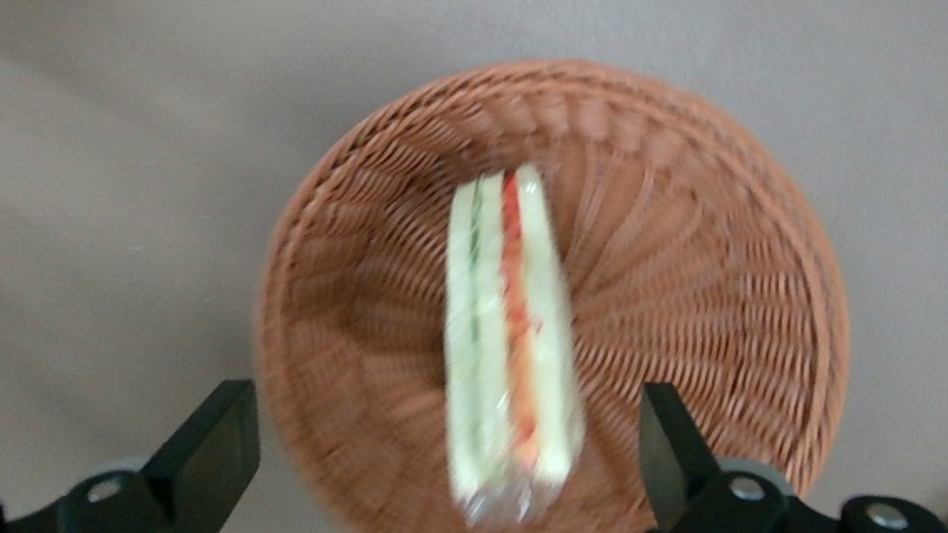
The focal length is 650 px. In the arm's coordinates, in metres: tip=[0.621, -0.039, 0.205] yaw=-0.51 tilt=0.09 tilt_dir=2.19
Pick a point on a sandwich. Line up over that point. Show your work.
Sandwich: at (508, 334)
Where the gripper would land: (497, 258)
Gap right in the image ≈ 0.007 m
Gap up in the image ≈ -0.028 m
Image right, in the arm's axes = (cos(yaw), sin(yaw)) = (cos(-0.51), sin(-0.51)) = (0.873, -0.488)
Image up, in the arm's axes = (-sin(yaw), cos(yaw)) = (0.488, 0.873)
Move = gap right · image right + gap up · image up = 0.007 · (0.873, -0.488) + (-0.028) · (0.488, 0.873) = (-0.008, -0.028) m
Goal = tip + move = (0.621, -0.039) + (-0.008, -0.028) = (0.613, -0.067) m
Length of the move = √((-0.008)² + (-0.028)²) = 0.029 m
Lined up already (within 0.02 m)? 0.029 ≥ 0.02, so no
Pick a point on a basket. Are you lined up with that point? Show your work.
Basket: at (699, 258)
Where the gripper would land: (497, 258)
Gap right in the image ≈ 0.105 m
Gap up in the image ≈ -0.013 m
Image right, in the arm's axes = (cos(yaw), sin(yaw)) = (cos(-0.51), sin(-0.51)) = (0.873, -0.488)
Image up, in the arm's axes = (-sin(yaw), cos(yaw)) = (0.488, 0.873)
Move = gap right · image right + gap up · image up = 0.105 · (0.873, -0.488) + (-0.013) · (0.488, 0.873) = (0.085, -0.063) m
Goal = tip + move = (0.621, -0.039) + (0.085, -0.063) = (0.706, -0.102) m
Length of the move = √(0.085² + (-0.063)²) = 0.106 m
Lined up (within 0.02 m)? 0.106 ≥ 0.02, so no
